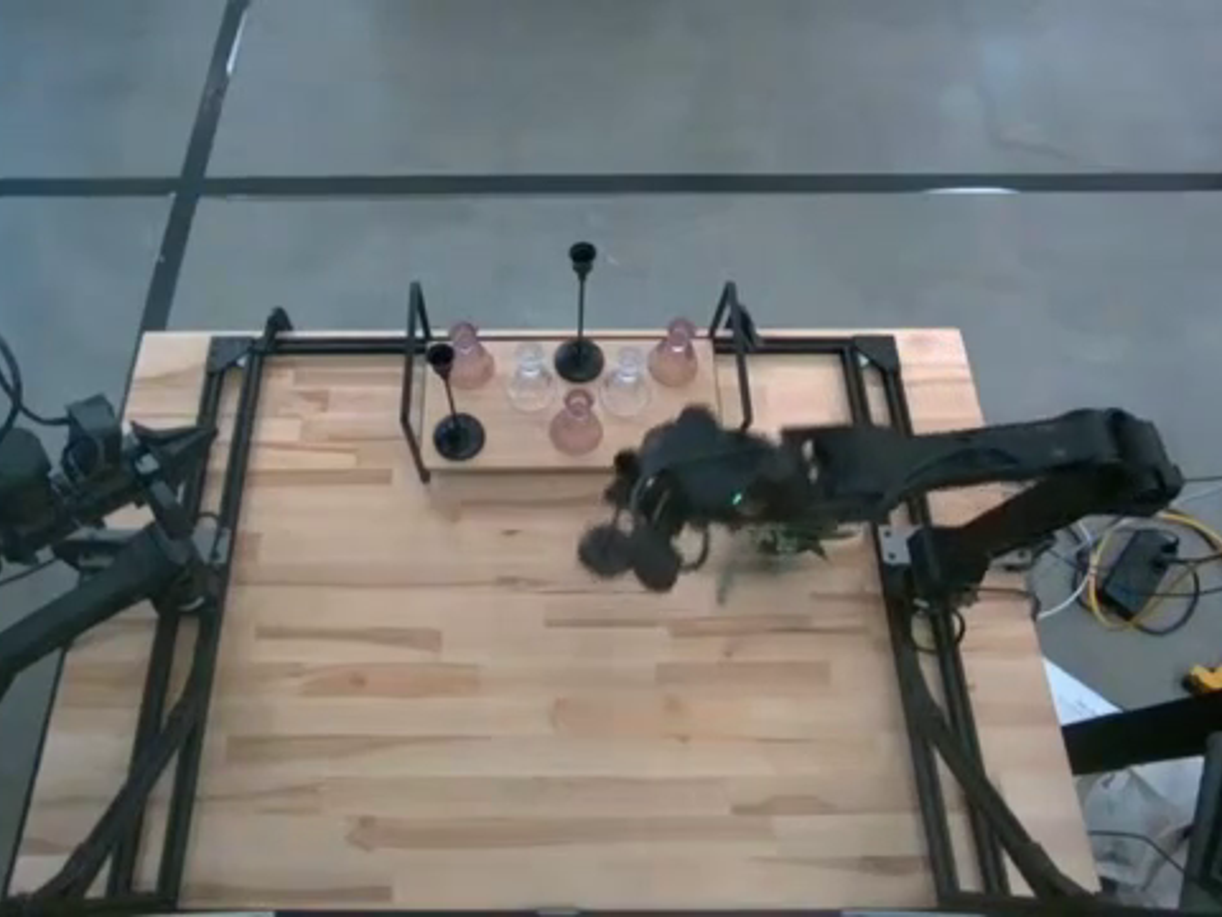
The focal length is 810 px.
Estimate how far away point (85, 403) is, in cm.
74.5
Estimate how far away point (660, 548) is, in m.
0.730
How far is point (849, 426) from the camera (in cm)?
67.8
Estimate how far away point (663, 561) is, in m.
0.732
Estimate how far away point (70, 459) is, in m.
0.764
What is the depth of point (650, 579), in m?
0.738
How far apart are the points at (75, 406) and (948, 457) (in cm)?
76.2
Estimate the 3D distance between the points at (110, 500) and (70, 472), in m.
0.044
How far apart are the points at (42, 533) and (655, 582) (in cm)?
55.9
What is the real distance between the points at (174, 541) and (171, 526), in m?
0.024
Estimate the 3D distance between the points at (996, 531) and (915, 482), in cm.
24.9
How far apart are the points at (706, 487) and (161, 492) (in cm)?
49.1
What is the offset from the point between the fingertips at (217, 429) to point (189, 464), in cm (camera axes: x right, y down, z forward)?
-2.1, 3.7, -2.1
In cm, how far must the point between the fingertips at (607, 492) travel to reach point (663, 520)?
9.1
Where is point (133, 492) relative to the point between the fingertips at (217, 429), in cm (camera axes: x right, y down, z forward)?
-5.6, 6.4, -6.5
